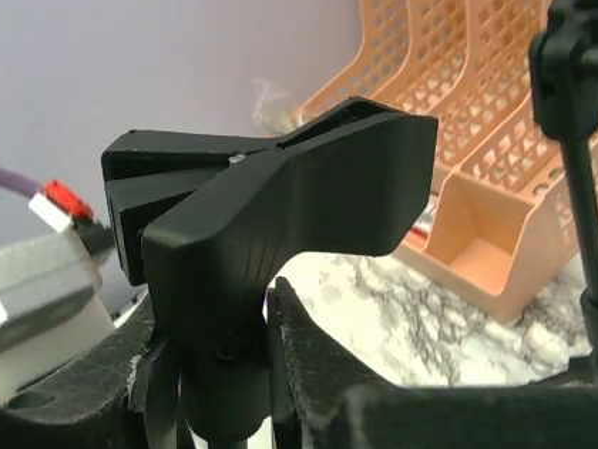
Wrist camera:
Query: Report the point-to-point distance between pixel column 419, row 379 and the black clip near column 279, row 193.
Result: I get 38.6 cm.
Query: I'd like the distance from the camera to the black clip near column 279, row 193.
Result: 12.7 cm.
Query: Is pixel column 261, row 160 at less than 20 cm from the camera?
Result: yes
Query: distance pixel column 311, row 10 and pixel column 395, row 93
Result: Roughly 16.6 cm.
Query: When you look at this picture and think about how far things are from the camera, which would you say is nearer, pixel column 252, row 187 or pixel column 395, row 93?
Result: I'd say pixel column 252, row 187.
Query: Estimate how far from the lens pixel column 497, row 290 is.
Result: Pixel column 497, row 290 sits about 49.5 cm away.
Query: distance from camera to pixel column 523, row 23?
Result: About 58.6 cm from the camera.
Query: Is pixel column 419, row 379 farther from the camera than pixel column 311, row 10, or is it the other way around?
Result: My answer is pixel column 311, row 10.
